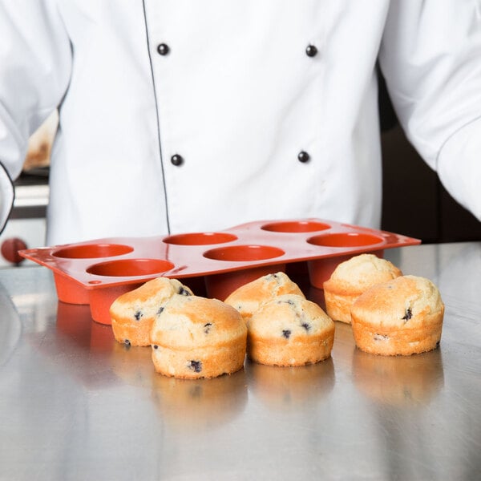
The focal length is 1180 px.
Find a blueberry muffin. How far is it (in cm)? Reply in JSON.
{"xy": [198, 338], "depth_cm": 81.2}
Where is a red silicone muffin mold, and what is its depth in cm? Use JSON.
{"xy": [205, 257], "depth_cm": 99.3}
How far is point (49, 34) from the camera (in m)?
1.245
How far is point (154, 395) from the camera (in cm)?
78.3
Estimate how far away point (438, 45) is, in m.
1.309
